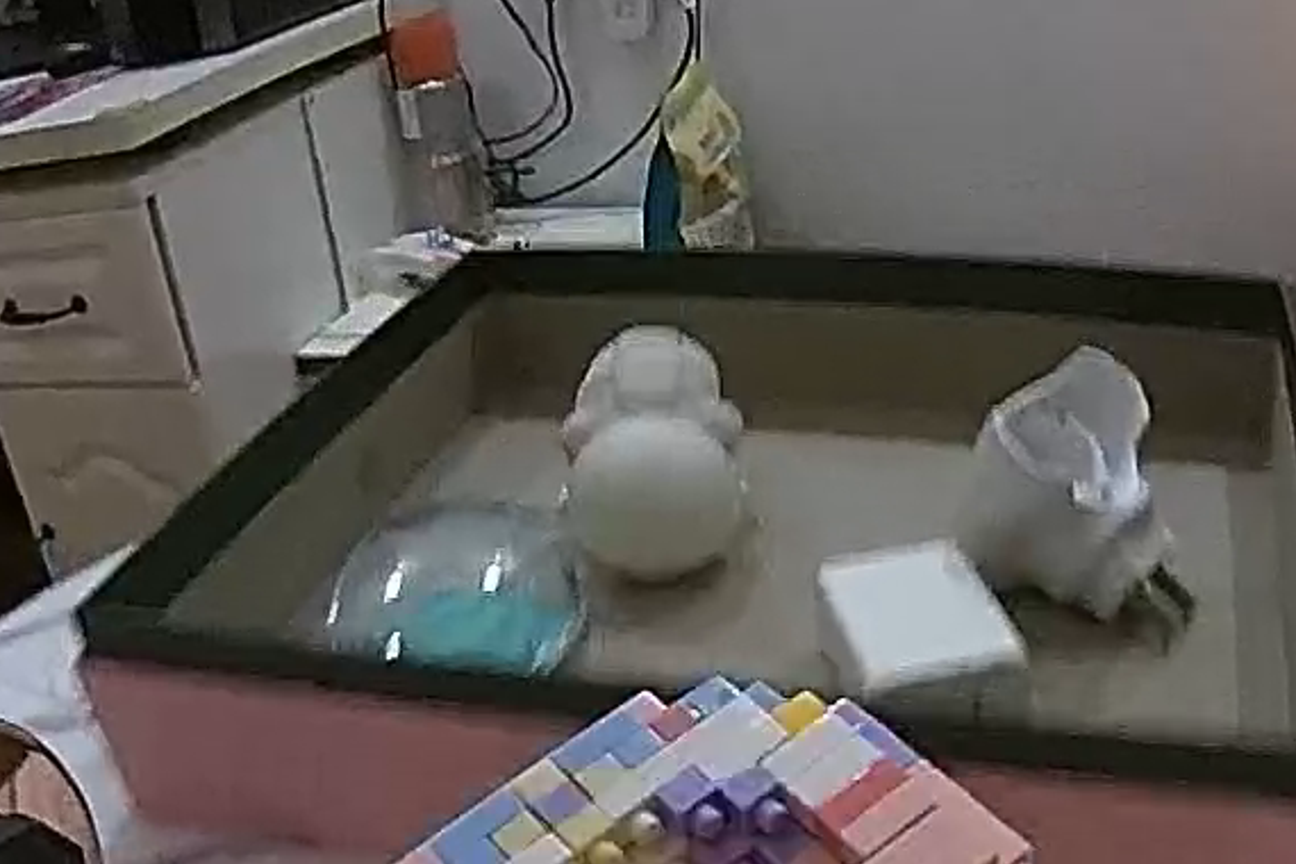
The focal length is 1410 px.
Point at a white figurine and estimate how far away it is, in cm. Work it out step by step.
Pixel: (655, 499)
Opposite edges: (655, 326), (655, 580)
Span in pixels = 580 - 326 = 254 px
Actual span: about 7.0 cm
Distance from the camera = focal length * actual span / span in pixels = 1410 * 7.0 / 254 = 38.9 cm
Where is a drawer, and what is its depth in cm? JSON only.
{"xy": [62, 273], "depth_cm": 111.4}
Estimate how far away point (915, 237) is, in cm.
142.0
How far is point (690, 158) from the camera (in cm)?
126.9
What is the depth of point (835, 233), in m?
1.447
